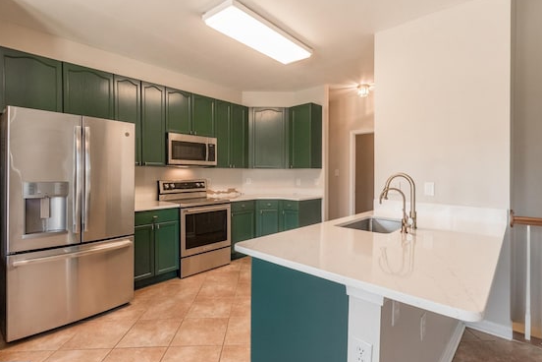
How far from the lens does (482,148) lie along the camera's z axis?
2085 millimetres

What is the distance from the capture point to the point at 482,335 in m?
2.14

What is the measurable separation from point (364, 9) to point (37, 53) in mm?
3091

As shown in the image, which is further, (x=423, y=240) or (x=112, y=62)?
(x=112, y=62)

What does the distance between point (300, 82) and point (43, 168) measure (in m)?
3.30

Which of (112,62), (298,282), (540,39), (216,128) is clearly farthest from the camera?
(216,128)

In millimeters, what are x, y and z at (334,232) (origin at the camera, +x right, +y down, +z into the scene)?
(370, 297, 1604)

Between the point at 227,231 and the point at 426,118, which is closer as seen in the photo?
the point at 426,118

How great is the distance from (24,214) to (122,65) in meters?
2.05

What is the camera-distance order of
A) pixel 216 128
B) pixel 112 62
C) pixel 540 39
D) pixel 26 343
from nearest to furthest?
pixel 26 343 < pixel 540 39 < pixel 112 62 < pixel 216 128

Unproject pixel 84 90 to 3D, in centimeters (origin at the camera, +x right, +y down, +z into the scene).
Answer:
(-183, -89, 275)

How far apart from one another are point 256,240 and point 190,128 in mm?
2626

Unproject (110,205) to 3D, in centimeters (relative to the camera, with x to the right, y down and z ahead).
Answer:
(-139, 21, 243)

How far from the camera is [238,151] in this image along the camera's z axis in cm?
430

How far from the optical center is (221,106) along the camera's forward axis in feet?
13.2

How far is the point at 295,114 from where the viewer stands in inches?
171

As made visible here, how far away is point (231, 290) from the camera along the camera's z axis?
9.57ft

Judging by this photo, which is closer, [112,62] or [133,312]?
[133,312]

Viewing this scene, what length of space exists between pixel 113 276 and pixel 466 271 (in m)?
2.61

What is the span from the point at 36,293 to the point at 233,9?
2.58m

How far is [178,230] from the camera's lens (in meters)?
3.19

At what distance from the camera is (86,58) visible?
9.87 feet

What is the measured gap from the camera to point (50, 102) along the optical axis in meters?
2.54
